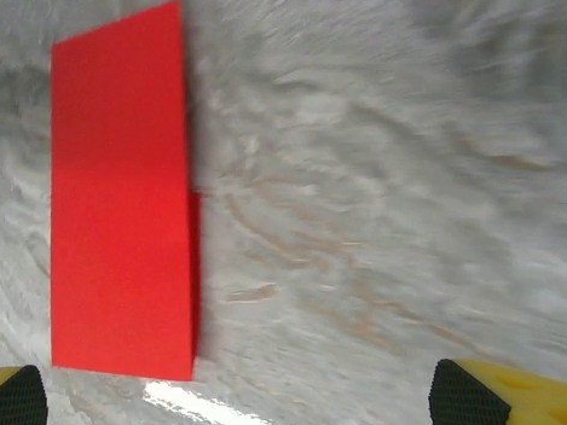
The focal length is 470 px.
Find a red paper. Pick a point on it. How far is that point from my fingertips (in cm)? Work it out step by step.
Where the fingertips would meet: pixel (237, 385), depth ≈ 9.3 cm
Red paper: pixel (125, 217), depth ≈ 24.8 cm
Ahead = object depth - fingertip depth = 24.8 - 9.3 = 15.5 cm
Right of the fingertips ≈ -5.7 cm
Down from the fingertips ≈ -3.0 cm
Total distance = sqrt(ahead^2 + right^2 + down^2) = sqrt(15.5^2 + (-5.7)^2 + (-3.0)^2) = 16.8 cm
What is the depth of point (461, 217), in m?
0.189
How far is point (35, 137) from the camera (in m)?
0.296
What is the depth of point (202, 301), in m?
0.237
